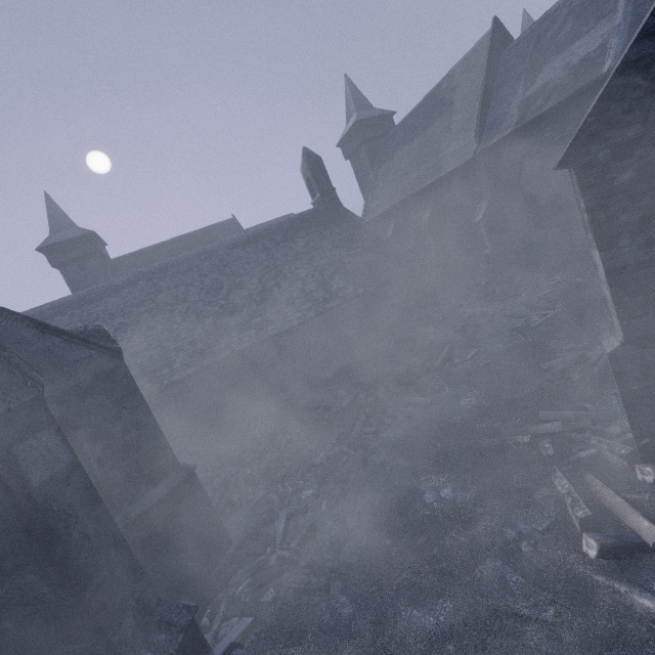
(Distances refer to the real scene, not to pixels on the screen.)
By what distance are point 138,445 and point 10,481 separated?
11.9ft

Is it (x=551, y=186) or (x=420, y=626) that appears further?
(x=551, y=186)

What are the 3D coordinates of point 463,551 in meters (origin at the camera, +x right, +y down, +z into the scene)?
(2.04, 3.36, 4.93)

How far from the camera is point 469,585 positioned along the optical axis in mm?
4461

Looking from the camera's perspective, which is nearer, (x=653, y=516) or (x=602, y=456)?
(x=653, y=516)

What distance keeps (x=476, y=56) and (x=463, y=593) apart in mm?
25243

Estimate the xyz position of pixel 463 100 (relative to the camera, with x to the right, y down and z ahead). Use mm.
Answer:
(8061, -13476, 19469)

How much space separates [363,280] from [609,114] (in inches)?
559

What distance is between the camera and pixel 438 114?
854 inches

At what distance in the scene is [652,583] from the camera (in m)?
3.45

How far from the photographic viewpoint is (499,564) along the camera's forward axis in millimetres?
4555

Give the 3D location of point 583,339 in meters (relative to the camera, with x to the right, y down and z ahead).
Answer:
(7.02, 0.32, 8.97)

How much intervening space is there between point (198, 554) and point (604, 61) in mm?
19987

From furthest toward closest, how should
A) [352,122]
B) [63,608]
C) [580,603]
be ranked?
[352,122] > [580,603] > [63,608]

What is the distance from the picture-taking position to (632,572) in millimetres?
3691

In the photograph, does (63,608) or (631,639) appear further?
(631,639)

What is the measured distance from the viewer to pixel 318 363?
17.0 metres

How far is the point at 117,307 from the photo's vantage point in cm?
1791

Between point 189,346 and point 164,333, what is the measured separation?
5.75 feet

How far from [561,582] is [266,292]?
53.0 ft

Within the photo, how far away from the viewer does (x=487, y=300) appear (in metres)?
16.3

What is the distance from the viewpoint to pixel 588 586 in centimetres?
370

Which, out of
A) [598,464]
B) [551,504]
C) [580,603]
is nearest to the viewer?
[580,603]
